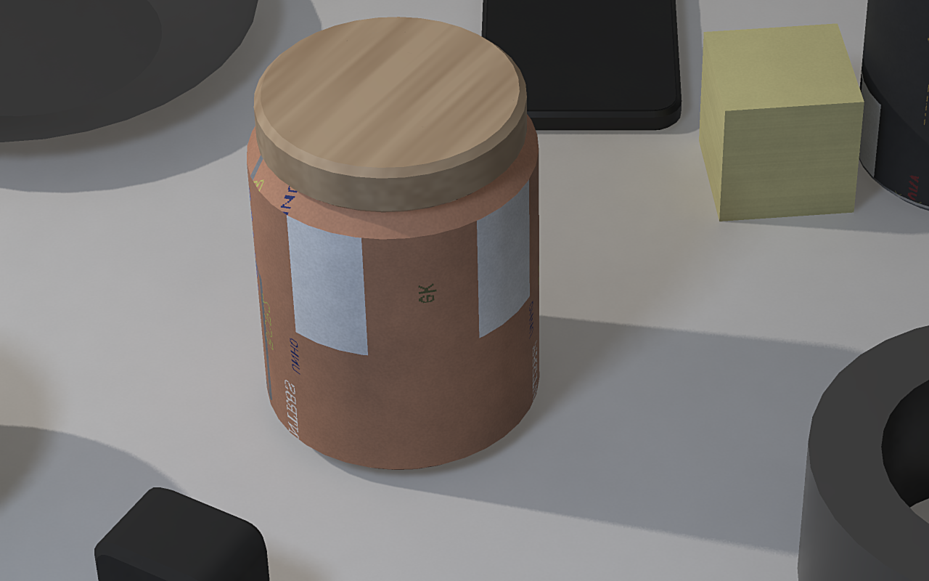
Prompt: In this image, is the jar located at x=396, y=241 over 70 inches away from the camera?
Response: No

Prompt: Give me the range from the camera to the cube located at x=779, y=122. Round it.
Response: Approximately 33 inches

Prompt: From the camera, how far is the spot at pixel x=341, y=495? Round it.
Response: Approximately 30 inches

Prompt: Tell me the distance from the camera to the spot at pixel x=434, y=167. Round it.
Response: Approximately 28 inches

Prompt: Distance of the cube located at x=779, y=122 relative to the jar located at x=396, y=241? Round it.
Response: Approximately 7 inches

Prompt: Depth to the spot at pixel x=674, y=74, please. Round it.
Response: Approximately 36 inches

